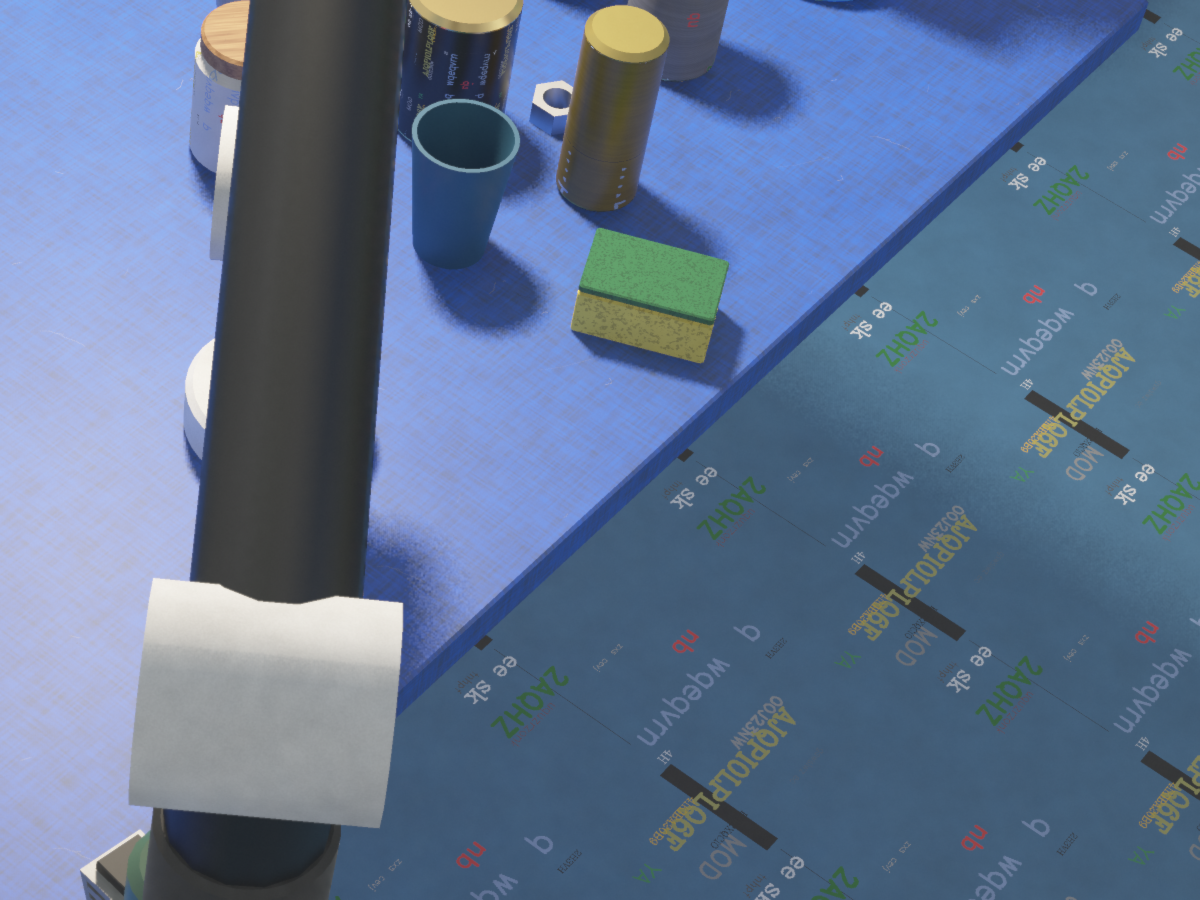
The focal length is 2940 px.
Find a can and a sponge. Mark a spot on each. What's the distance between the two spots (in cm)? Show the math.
Can: at (611, 107), depth ~ 182.3 cm
Sponge: at (649, 295), depth ~ 179.1 cm
Gap across the image ~ 12.0 cm
Depth gap = 182.3 - 179.1 = 3.2 cm
Straight-line distance = sqrt(gap across the image**2 + depth gap**2) = sqrt(12.0**2 + 3.2**2) = 12.4 cm
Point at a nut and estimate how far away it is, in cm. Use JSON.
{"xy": [545, 106], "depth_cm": 192.9}
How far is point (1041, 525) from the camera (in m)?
3.008
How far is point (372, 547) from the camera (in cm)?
167.7
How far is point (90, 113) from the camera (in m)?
1.883
